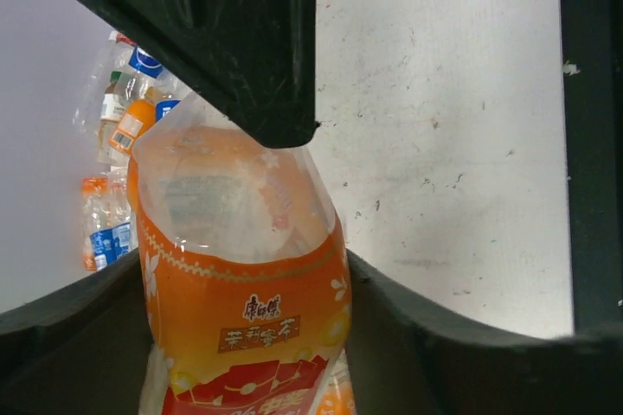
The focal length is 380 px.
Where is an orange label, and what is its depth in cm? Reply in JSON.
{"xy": [250, 320], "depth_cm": 8.9}
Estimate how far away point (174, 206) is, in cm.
9.6
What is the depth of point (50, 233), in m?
0.656
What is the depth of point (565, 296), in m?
0.292
